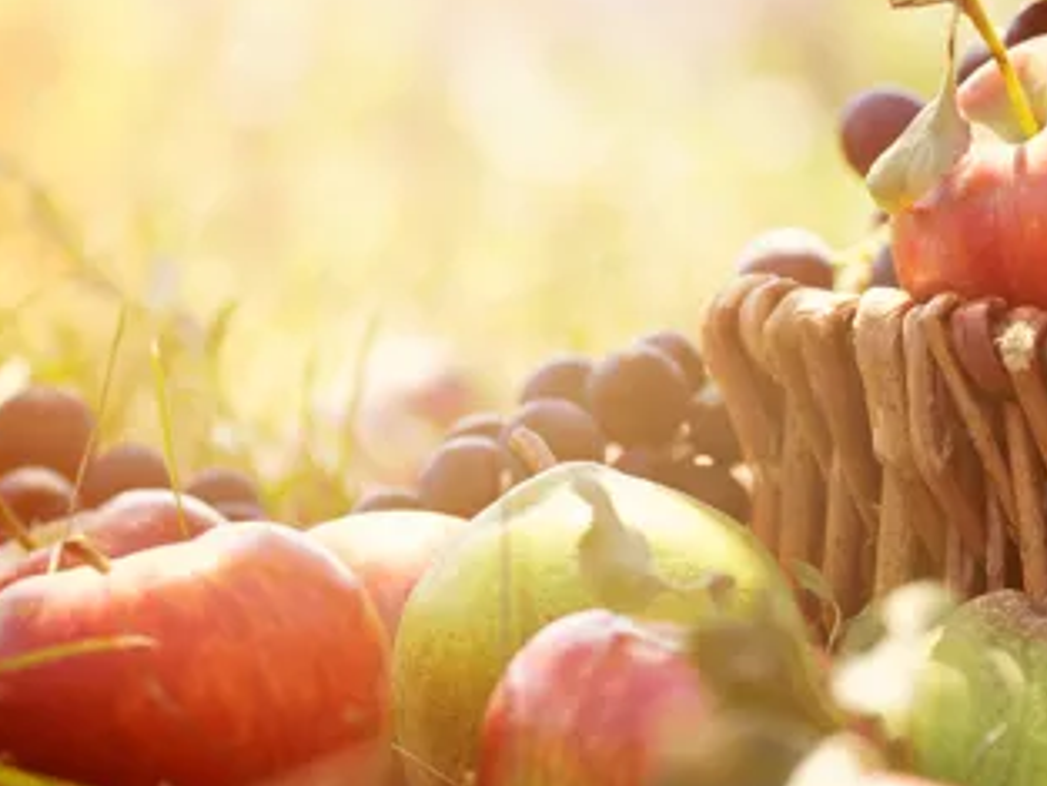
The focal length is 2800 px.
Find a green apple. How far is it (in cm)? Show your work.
Position in the image: (543, 586)
Endpoints: (396, 707), (700, 503)
Apparent span = sqrt((700 - 396)^2 + (707 - 503)^2) = 366 px
Actual span ≈ 6.6 cm
Depth = focal length * actual span / apparent span = 2800 * 6.6 / 366 = 50.5 cm
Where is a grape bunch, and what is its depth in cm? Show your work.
Position in the image: (600, 426)
Endpoints: (356, 506), (827, 282)
Apparent span = sqrt((827 - 356)^2 + (506 - 282)^2) = 522 px
Actual span ≈ 11.7 cm
Depth = focal length * actual span / apparent span = 2800 * 11.7 / 522 = 62.8 cm
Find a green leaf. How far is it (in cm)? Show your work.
Position in the image: (924, 142)
Endpoints: (894, 212), (961, 8)
Apparent span = sqrt((961 - 894)^2 + (212 - 8)^2) = 215 px
Actual span ≈ 4.1 cm
Depth = focal length * actual span / apparent span = 2800 * 4.1 / 215 = 53.4 cm
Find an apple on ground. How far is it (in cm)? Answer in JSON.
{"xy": [178, 667], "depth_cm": 48.0}
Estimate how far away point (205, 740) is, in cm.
48.3
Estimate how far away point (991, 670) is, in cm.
48.7
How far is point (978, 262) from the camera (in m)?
0.54
